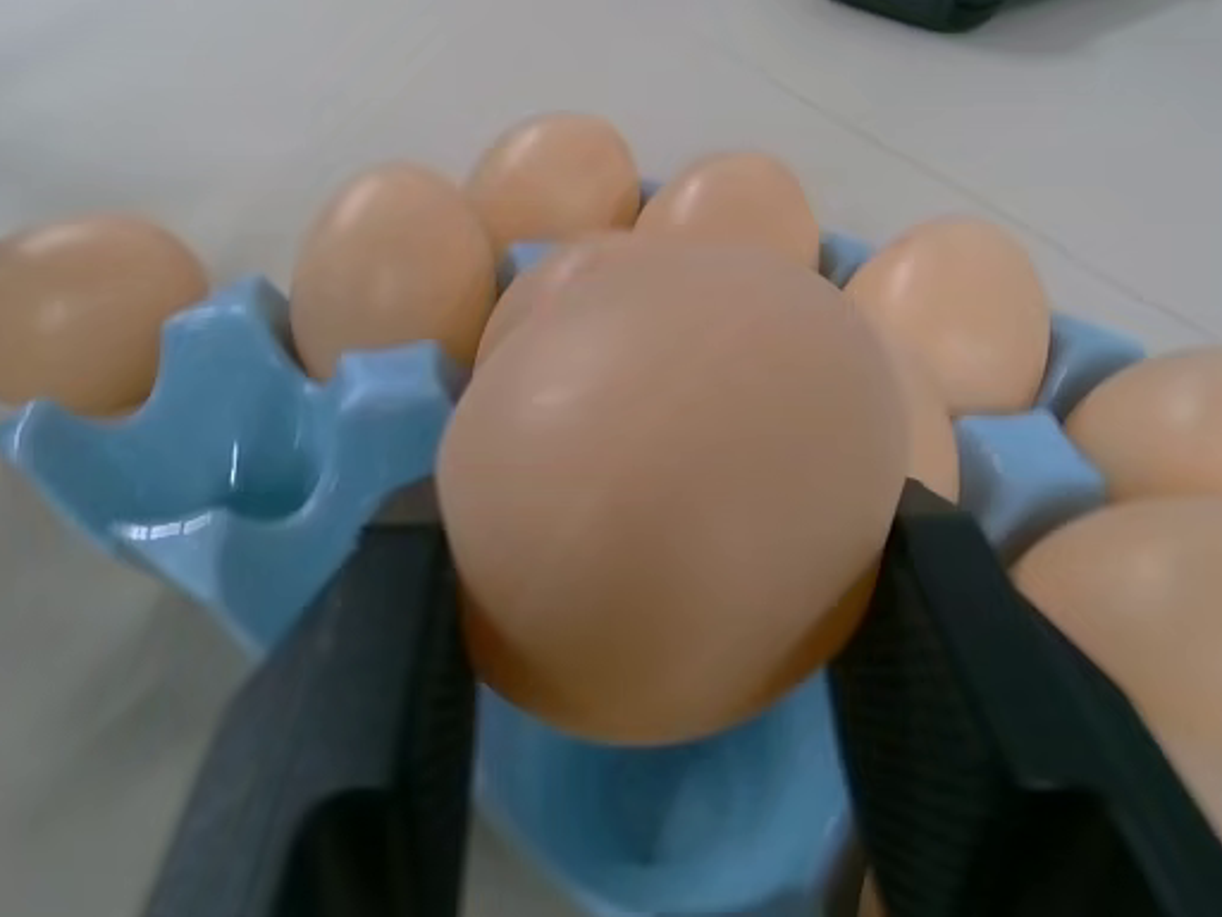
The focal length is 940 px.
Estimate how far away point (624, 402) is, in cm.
7.2
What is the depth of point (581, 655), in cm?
7.2
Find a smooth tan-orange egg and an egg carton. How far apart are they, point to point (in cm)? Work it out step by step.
Smooth tan-orange egg: at (395, 266), depth ≈ 18.1 cm
Egg carton: at (239, 488), depth ≈ 17.7 cm
Offset across the image ≈ 5.1 cm
Depth offset = 18.1 - 17.7 = 0.4 cm
Straight-line distance = sqrt(offset across the image^2 + depth offset^2) = sqrt(5.1^2 + 0.4^2) = 5.1 cm
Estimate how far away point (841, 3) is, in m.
0.476
